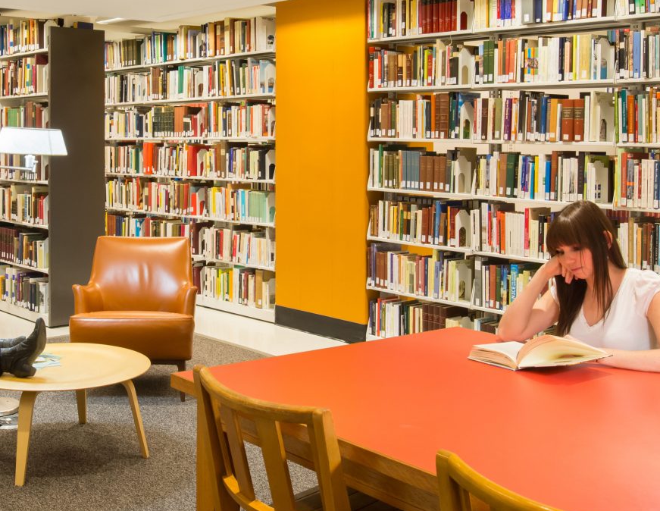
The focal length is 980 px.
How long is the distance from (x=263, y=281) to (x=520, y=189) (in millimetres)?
2619

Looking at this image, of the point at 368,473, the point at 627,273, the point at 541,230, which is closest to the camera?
the point at 368,473

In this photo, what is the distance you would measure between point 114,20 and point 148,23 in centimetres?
46

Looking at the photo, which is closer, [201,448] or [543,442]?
[543,442]

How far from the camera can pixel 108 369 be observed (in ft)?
13.8

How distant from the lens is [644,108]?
5.15 meters

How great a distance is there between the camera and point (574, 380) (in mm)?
2607

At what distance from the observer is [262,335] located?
7.14m

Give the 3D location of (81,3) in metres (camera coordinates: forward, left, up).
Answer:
(6.57, 1.66, 1.67)

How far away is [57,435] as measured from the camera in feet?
14.7

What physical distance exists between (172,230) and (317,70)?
7.14 feet

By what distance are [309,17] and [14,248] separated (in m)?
3.02

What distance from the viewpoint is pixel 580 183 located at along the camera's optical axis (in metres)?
5.48

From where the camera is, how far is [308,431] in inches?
79.1

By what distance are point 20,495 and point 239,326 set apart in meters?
3.82

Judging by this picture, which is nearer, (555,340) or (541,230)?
(555,340)

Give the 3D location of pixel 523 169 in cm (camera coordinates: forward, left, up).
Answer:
(577, -108, 48)

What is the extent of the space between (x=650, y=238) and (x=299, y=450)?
3.43 meters

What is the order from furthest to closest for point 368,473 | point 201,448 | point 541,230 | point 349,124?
point 349,124 > point 541,230 > point 201,448 > point 368,473

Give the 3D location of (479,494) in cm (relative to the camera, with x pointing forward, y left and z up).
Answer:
(150, -22, -36)

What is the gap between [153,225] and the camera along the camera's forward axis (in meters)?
8.68

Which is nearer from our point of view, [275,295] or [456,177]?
[456,177]

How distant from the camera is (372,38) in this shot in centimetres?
665
